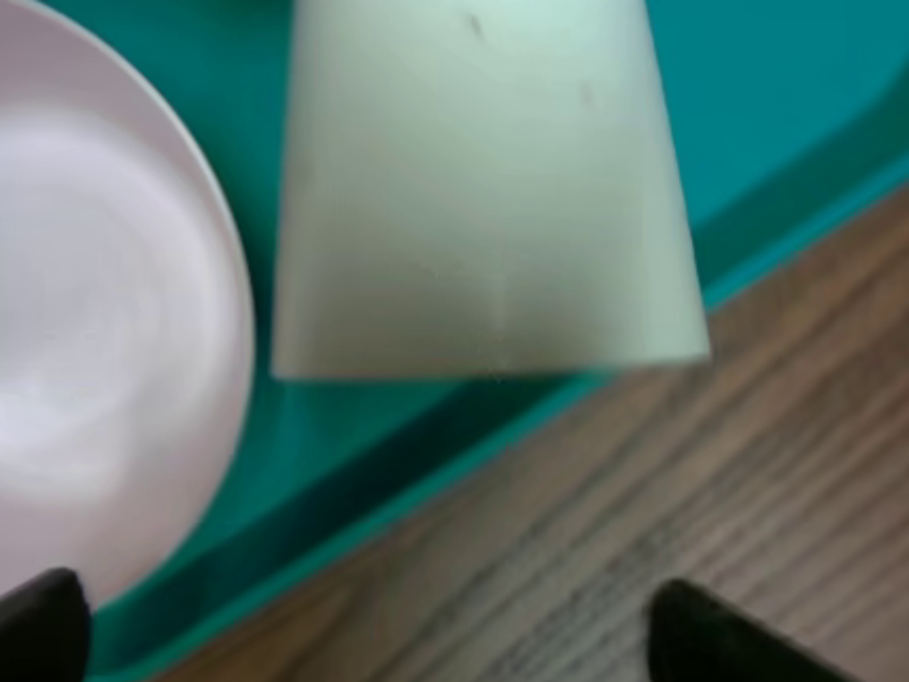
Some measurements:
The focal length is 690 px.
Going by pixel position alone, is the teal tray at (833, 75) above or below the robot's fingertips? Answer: In the photo, the teal tray at (833, 75) is above the robot's fingertips.
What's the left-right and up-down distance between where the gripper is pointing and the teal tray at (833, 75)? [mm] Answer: Shift 106 mm to the right and 63 mm up.
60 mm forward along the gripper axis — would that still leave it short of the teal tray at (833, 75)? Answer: Yes.
